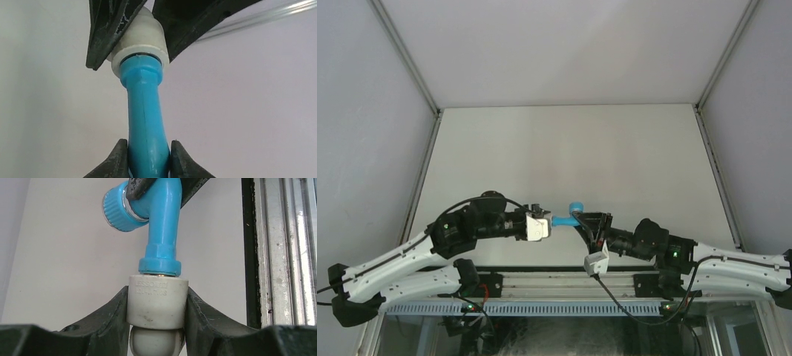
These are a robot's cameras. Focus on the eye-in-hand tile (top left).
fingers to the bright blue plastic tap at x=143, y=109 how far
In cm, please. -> about 2.6 cm
